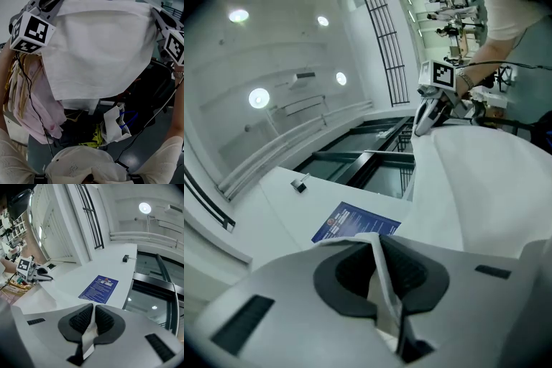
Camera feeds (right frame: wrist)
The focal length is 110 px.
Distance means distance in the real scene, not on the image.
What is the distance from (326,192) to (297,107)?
3.585m

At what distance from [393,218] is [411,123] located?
9.351 feet

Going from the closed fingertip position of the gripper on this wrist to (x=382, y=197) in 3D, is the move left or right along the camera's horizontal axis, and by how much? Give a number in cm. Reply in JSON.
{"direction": "right", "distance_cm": 7.2}

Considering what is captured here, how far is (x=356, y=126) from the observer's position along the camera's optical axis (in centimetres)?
403.0

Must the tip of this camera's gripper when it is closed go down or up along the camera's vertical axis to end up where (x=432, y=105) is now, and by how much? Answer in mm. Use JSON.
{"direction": "up", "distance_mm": 234}

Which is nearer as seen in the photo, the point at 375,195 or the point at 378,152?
the point at 375,195

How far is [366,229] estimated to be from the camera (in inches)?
20.45

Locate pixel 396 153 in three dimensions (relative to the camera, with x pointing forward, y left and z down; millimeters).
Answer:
(1492, -404, -441)

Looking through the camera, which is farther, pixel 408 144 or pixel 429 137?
pixel 408 144

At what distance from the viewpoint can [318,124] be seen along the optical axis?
2.996 m

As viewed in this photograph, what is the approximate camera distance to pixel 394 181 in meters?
1.332

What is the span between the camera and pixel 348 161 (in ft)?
6.939

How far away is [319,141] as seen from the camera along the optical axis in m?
2.915

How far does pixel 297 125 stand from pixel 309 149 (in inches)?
43.11

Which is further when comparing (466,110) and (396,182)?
(396,182)

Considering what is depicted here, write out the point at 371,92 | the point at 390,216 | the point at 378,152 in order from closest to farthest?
the point at 390,216
the point at 378,152
the point at 371,92

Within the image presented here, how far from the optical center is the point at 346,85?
3687 millimetres

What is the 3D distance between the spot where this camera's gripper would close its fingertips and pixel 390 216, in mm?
453

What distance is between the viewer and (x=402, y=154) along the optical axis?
1453 mm

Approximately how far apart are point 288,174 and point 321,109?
315.6cm

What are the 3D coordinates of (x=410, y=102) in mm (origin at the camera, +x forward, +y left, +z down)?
(3788, -1754, -3522)

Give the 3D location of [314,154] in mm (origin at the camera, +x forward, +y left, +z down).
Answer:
(2742, 1447, -773)

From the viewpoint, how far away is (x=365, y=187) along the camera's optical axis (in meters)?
1.390

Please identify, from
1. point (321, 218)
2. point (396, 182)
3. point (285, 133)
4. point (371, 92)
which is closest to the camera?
point (321, 218)

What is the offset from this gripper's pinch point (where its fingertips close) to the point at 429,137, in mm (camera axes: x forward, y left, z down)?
(128, -138, -171)

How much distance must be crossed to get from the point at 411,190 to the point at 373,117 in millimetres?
3972

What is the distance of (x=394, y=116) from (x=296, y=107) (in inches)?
131.06
